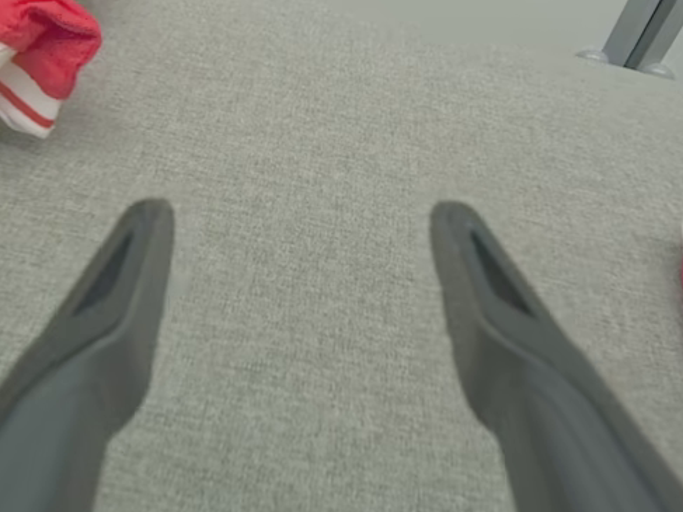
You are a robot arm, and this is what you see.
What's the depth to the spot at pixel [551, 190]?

Approximately 27.6 cm

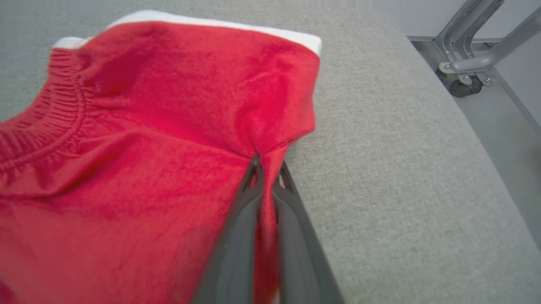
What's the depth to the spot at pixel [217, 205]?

Approximately 11.4 cm

